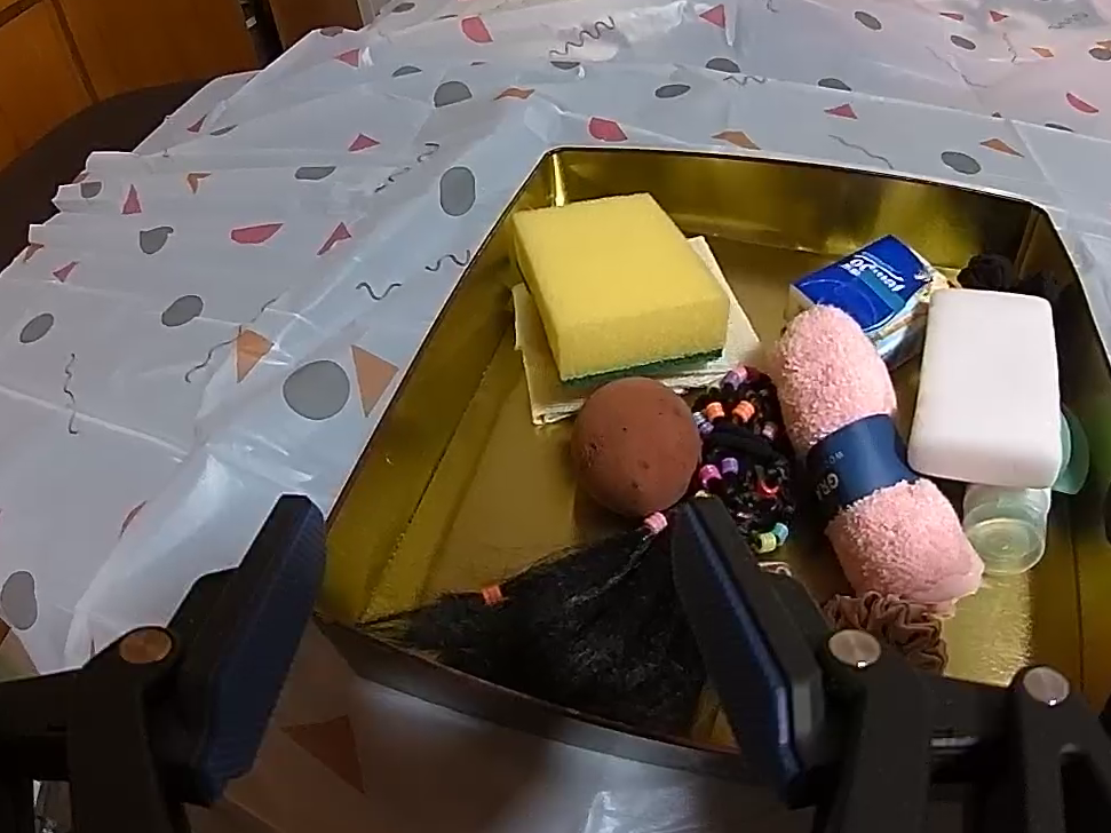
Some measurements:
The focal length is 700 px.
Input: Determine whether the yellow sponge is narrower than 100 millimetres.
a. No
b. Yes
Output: b
